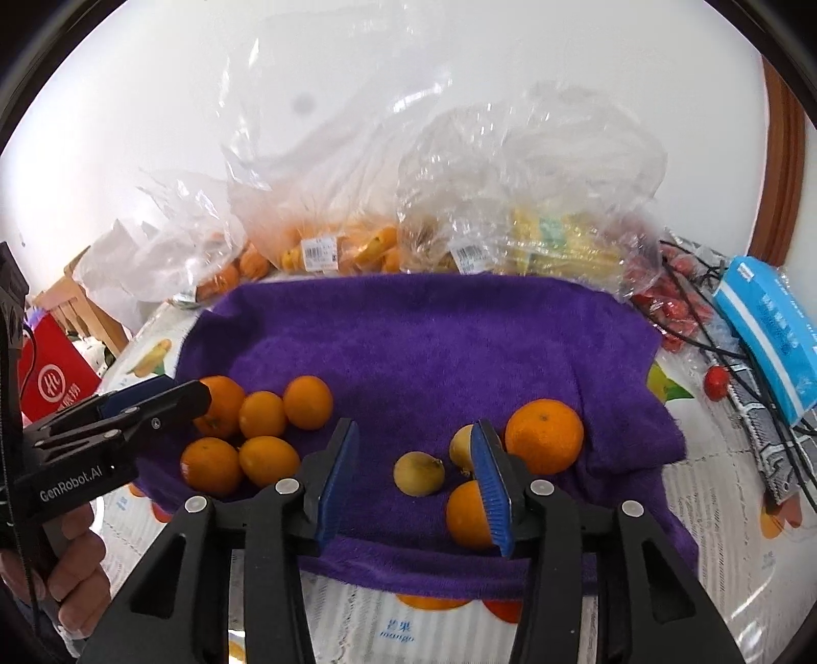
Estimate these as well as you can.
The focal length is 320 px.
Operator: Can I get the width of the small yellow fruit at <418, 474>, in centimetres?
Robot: 2.7 centimetres, roughly.
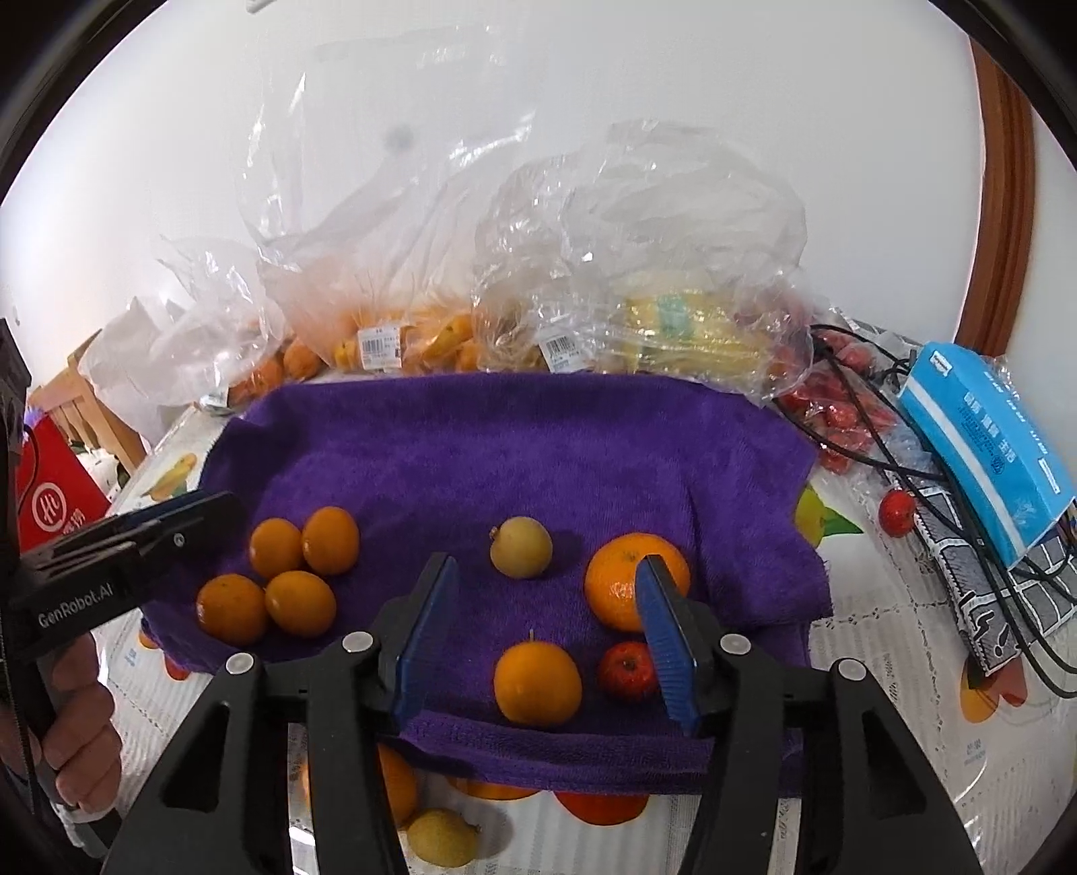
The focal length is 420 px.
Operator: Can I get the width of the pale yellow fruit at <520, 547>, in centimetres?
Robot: 2.8 centimetres, roughly.
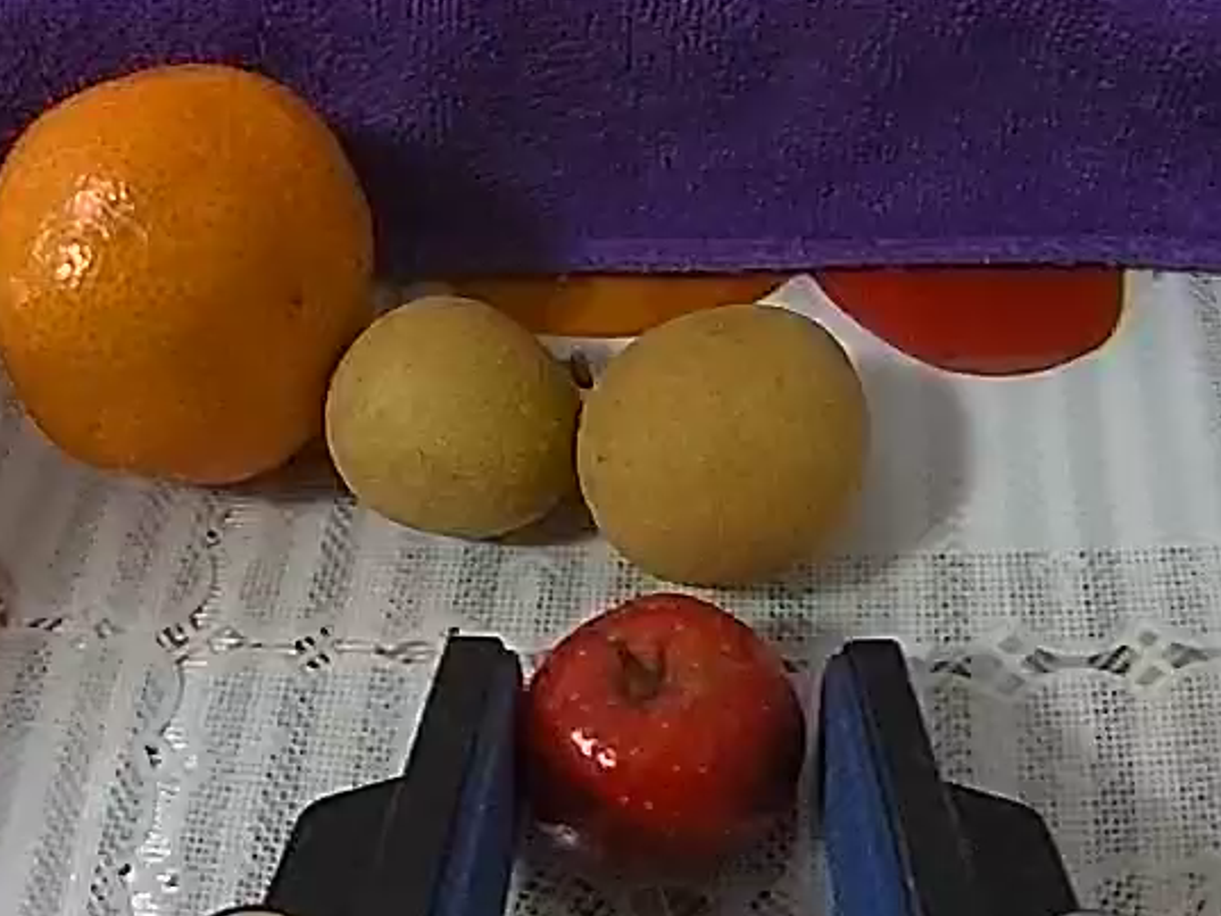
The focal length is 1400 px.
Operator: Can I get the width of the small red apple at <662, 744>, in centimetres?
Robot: 2.3 centimetres, roughly.
